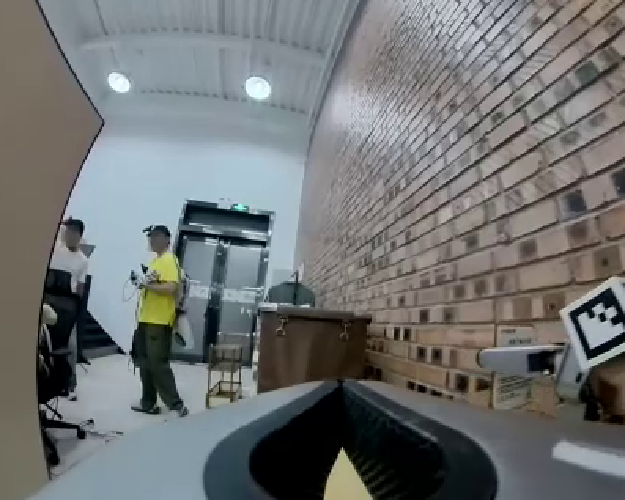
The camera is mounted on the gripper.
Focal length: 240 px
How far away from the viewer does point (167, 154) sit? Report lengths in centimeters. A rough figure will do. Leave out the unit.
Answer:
464
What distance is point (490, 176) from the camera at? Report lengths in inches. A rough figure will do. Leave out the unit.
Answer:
19
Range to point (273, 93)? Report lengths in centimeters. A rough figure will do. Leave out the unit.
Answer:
502
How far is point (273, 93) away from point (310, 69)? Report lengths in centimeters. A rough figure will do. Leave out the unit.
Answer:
109
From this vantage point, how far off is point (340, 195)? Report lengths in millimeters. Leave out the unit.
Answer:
1916
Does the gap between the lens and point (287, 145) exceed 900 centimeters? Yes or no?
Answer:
No.
